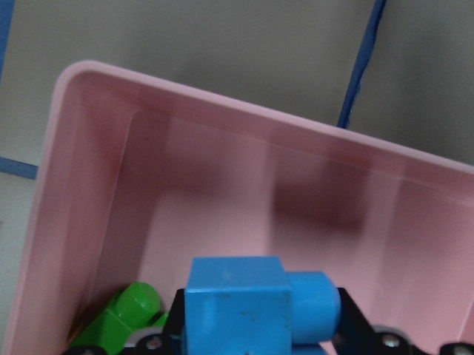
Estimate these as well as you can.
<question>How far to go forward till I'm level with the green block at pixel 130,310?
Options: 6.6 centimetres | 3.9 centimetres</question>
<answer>6.6 centimetres</answer>
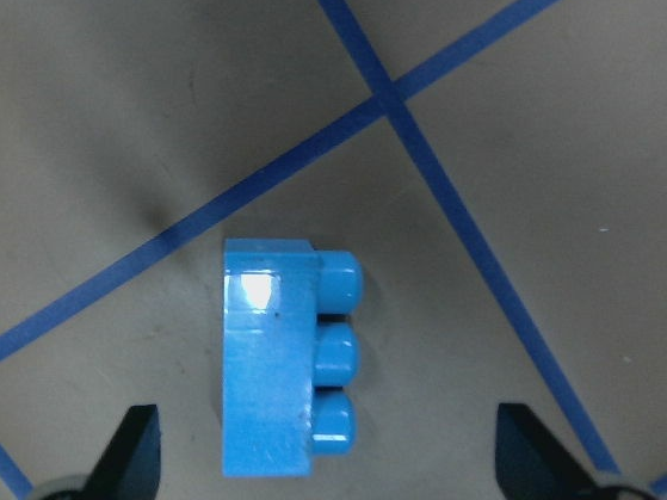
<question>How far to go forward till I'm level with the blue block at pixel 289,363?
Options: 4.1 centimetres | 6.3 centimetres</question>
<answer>6.3 centimetres</answer>
